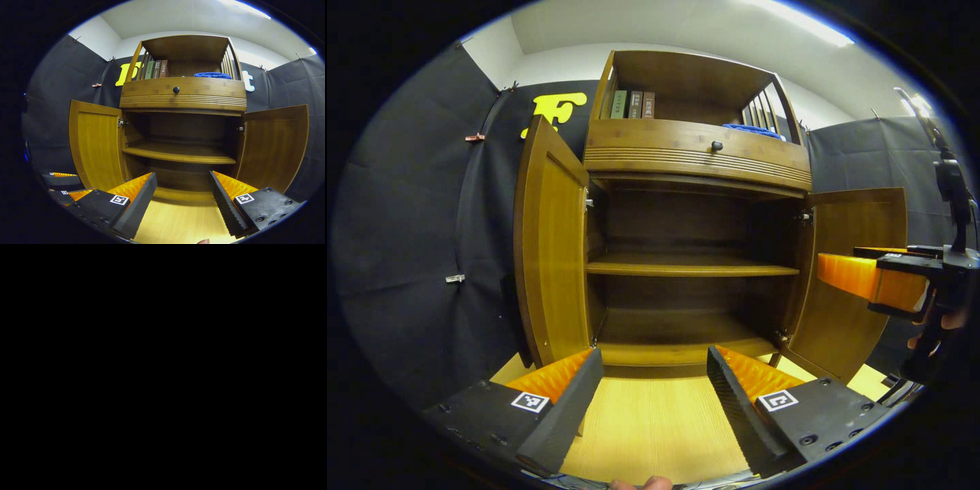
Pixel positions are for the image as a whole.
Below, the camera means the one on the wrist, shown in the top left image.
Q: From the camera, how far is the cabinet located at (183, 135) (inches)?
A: I'd estimate 29.1 in.
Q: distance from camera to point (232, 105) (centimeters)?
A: Maybe 33.1 cm.
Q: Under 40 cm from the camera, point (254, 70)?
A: Nope.
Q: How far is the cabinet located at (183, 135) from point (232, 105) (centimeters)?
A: Somewhere around 45.8 cm.
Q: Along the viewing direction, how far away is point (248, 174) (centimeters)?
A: I'd estimate 22.5 cm.
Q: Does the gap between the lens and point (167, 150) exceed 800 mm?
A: Nope.
